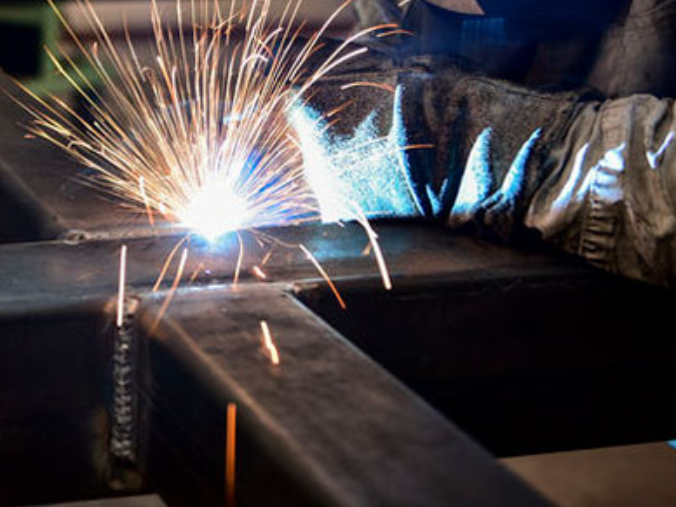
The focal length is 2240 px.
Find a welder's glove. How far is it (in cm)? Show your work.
Position in the image: (425, 141)
Edge pixels: (297, 135), (551, 152)
Size in pixels = √((551 − 297)² + (152 − 135)²) = 255 px
True size ≈ 20.1 cm
Distance from the camera = focal length × true size / size in pixels = 2240 × 20.1 / 255 = 176.6 cm
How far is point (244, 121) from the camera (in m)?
1.940
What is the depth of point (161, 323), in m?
1.576
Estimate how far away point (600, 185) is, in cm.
169.2
